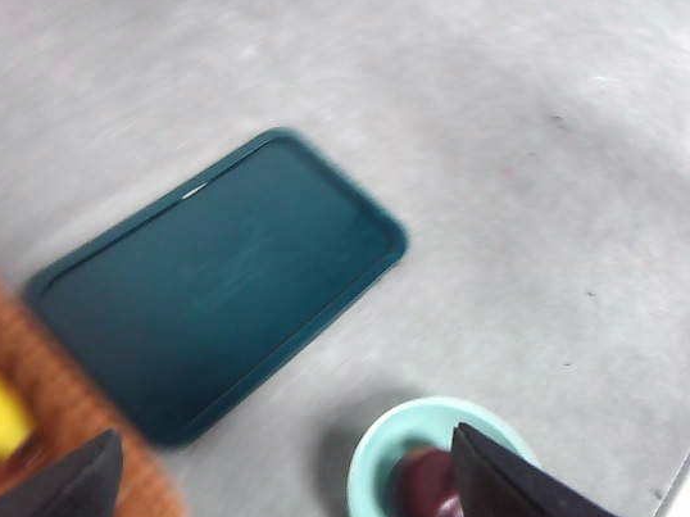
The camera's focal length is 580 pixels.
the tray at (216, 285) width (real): 17 centimetres
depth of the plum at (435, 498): 34 centimetres
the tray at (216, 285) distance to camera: 43 centimetres
